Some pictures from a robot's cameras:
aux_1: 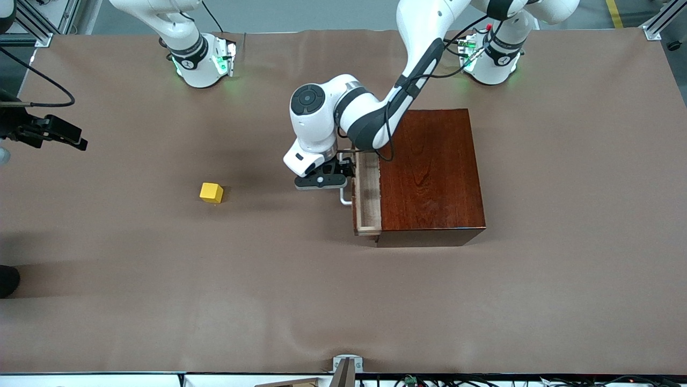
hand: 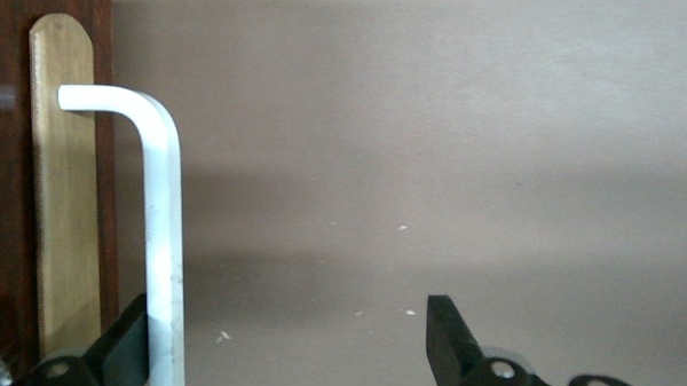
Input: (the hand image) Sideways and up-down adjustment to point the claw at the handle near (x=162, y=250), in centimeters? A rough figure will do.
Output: left 4 and up 4
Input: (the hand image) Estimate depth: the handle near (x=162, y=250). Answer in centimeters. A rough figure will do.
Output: 13
